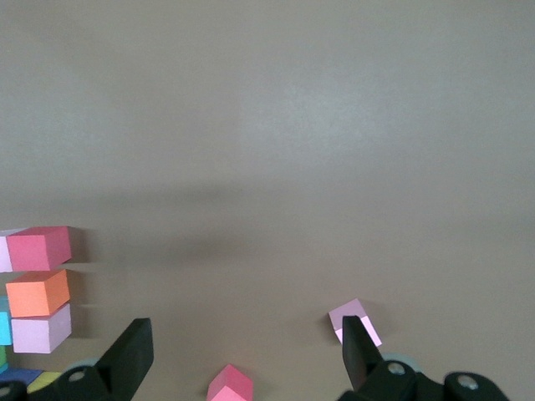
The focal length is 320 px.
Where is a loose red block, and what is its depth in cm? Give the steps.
Location: (230, 384)
Edge pixels: (211, 382), (252, 382)
Span in pixels = 252 - 211 = 41 px
True span ≈ 7.8 cm
Depth = focal length × true span / span in pixels = 320 × 7.8 / 41 = 60.9 cm
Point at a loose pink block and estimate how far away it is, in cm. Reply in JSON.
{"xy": [349, 309], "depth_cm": 57.6}
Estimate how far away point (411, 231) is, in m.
0.57
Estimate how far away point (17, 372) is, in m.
0.60
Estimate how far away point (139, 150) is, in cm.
54.5
